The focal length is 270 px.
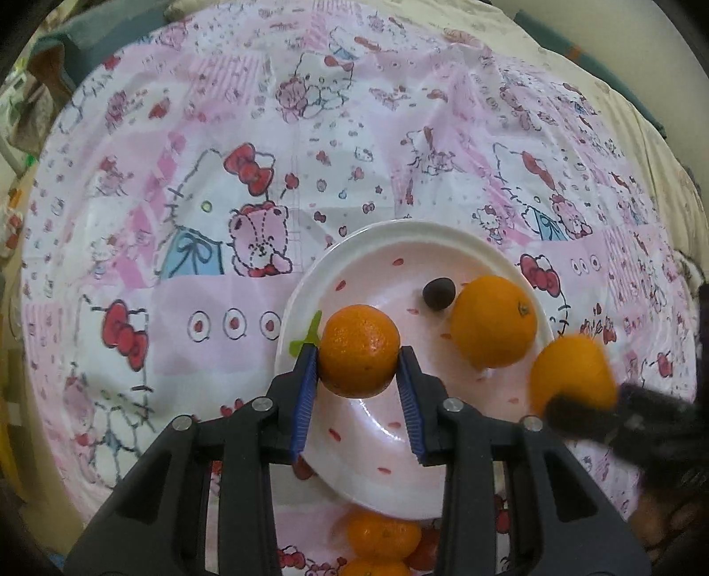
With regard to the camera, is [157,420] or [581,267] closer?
[157,420]

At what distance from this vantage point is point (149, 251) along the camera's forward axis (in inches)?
6.03

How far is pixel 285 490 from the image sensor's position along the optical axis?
0.121m

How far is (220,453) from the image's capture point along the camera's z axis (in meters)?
0.060

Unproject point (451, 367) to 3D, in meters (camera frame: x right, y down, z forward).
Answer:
(0.067, 0.058, 0.177)

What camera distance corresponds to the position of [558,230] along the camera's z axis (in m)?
0.230

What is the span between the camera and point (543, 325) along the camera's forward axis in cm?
17.6

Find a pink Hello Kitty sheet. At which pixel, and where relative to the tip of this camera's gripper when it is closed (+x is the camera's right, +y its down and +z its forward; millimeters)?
(212, 185), offset (-112, -112, 52)

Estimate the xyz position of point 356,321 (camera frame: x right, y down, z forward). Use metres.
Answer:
(0.000, 0.015, 0.114)

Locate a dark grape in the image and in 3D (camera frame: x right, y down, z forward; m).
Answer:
[438, 292], at (0.056, 0.005, 0.179)

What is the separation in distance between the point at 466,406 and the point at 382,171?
0.184m

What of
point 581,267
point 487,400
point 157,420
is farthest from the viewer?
point 581,267

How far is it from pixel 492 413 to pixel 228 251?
21.8 cm

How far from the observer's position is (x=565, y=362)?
0.101m

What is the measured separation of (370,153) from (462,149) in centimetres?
12.1

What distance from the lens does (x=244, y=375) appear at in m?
0.137

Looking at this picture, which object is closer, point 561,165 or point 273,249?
point 273,249

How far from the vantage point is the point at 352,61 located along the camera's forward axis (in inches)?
10.65

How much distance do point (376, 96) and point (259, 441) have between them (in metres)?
0.324
